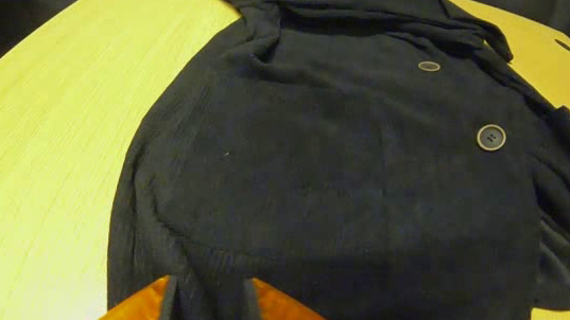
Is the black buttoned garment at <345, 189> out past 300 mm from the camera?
No
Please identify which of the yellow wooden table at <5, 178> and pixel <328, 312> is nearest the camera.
pixel <328, 312>
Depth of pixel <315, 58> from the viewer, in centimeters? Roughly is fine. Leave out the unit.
27
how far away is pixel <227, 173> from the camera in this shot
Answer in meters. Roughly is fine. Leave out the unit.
0.18
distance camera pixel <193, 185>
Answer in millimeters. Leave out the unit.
173
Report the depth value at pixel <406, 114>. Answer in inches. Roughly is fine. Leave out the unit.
9
